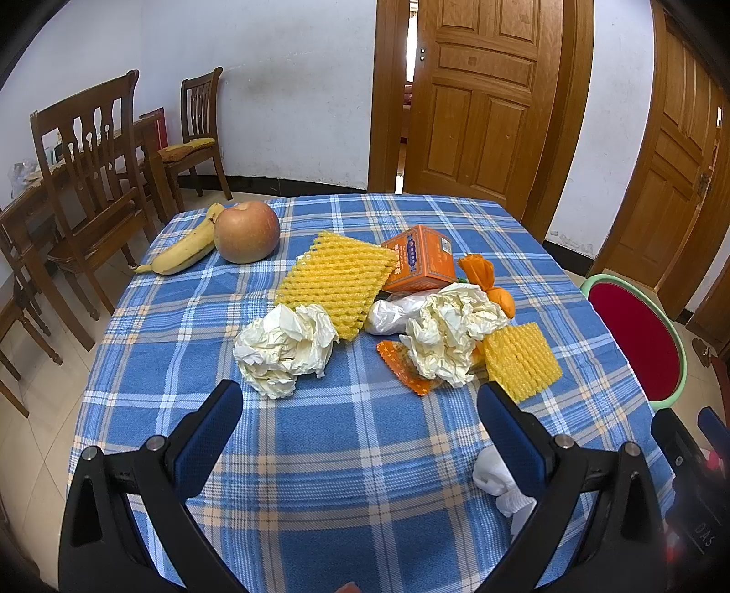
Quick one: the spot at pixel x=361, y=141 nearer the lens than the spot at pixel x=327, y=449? no
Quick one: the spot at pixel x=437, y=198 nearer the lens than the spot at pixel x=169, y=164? yes
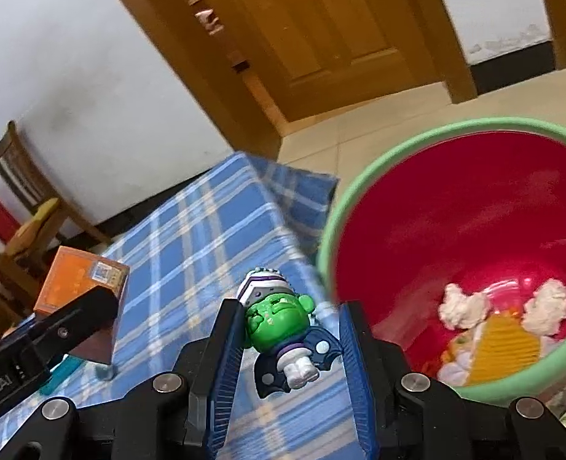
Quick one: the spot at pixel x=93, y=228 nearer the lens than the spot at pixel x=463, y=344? no
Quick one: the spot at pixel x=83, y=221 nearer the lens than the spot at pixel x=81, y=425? no
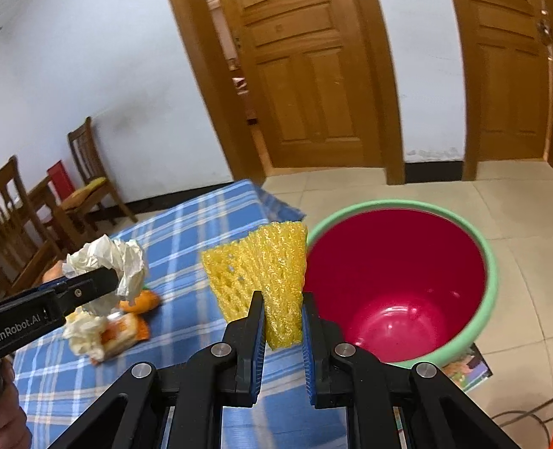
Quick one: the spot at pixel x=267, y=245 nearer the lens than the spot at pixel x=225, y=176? yes
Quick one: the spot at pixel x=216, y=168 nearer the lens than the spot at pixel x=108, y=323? no
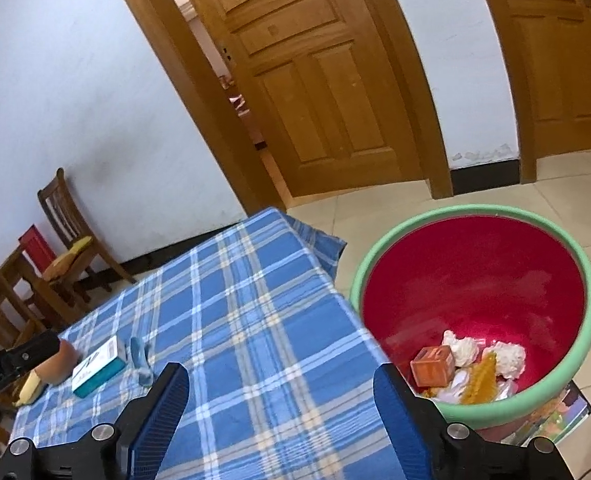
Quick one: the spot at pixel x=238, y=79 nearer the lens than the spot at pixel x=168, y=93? no
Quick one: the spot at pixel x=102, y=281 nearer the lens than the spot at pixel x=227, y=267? no
